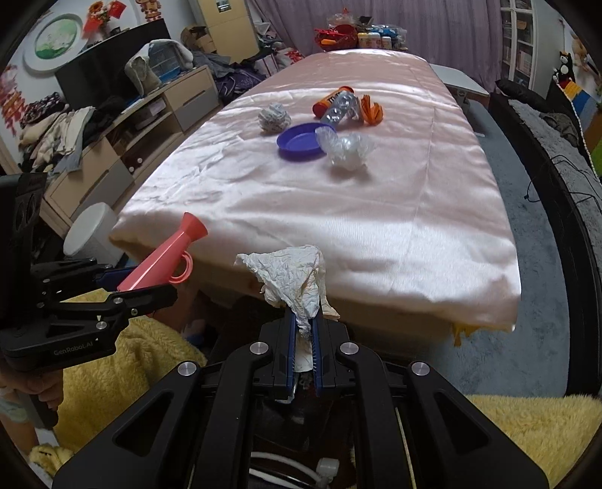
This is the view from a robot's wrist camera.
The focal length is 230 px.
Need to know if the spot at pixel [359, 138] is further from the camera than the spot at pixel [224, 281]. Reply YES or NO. NO
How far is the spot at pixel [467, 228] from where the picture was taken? Close to 163 mm.
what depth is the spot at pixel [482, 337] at I'd estimate 408 mm.
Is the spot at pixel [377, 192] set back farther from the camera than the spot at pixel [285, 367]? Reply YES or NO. YES
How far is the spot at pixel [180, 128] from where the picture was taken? That's 1356 mm.
